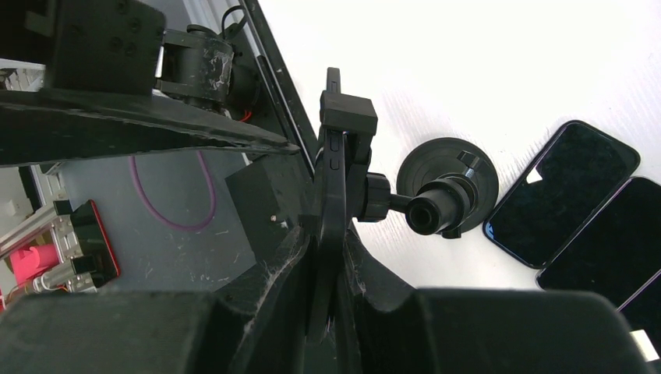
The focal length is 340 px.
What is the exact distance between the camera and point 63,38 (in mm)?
113

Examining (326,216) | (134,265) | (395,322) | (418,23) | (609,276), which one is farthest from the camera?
(134,265)

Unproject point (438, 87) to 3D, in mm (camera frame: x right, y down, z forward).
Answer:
(130, -115, 395)

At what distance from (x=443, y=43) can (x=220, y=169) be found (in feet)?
1.165

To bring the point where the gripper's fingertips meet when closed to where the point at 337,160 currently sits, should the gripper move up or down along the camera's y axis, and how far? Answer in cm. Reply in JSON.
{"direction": "up", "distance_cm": 2.7}

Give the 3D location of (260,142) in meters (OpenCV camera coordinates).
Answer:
(-0.028, -0.018, 0.139)

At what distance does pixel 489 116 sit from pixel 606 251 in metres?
0.178

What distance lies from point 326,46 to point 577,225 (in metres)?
0.360

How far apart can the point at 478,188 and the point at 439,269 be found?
107 mm

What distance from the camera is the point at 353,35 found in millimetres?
433

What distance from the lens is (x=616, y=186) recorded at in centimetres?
32.8

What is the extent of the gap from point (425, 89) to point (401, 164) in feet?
0.306

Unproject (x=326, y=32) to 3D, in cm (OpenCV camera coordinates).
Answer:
(-0.1, -20.4, 44.7)

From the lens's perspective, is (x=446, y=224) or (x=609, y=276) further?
(x=609, y=276)

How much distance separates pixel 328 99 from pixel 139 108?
0.071m

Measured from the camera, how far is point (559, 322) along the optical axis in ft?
0.104

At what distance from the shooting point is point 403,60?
1.343 ft

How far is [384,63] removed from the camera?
1.373ft

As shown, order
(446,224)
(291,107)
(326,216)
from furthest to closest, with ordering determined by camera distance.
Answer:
(291,107) → (446,224) → (326,216)

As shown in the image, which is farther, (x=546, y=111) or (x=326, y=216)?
(x=546, y=111)

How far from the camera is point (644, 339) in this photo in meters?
0.326

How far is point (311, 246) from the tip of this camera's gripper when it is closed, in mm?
38

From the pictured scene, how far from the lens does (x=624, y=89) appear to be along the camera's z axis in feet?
1.080

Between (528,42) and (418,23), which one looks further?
(418,23)

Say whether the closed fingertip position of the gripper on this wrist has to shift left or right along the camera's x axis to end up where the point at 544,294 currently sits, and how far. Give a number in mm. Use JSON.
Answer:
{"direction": "right", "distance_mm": 24}

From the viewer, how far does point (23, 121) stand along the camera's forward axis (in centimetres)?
9.2

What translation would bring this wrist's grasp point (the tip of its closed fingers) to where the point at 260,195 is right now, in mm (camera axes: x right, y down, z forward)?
(-95, -3, 341)
